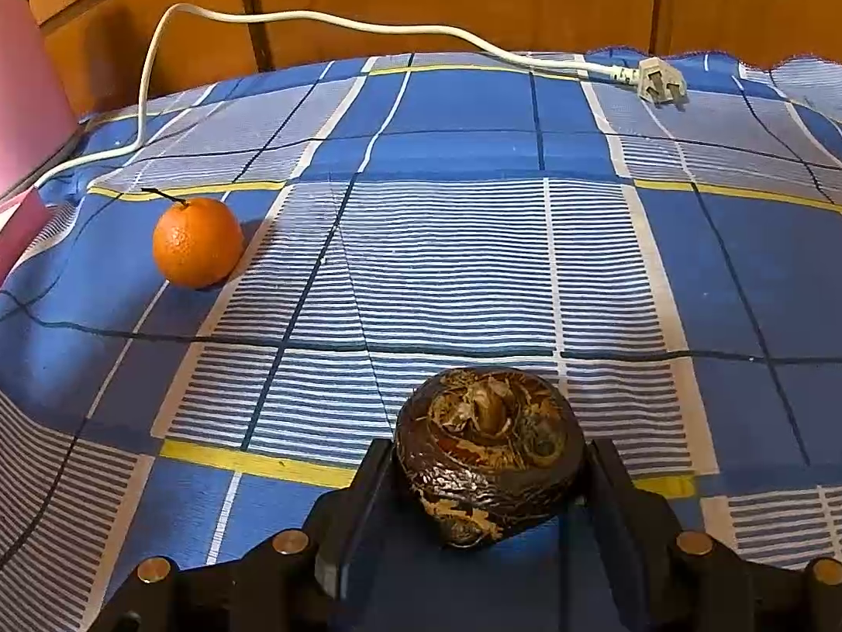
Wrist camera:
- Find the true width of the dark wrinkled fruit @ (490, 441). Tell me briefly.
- 4.2 cm wide.
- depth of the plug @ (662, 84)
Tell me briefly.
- That's 29.0 cm.
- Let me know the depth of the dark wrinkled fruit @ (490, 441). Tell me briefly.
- Close to 10.3 cm.
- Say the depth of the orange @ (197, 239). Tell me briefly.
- The camera is 16.1 cm from the orange @ (197, 239).
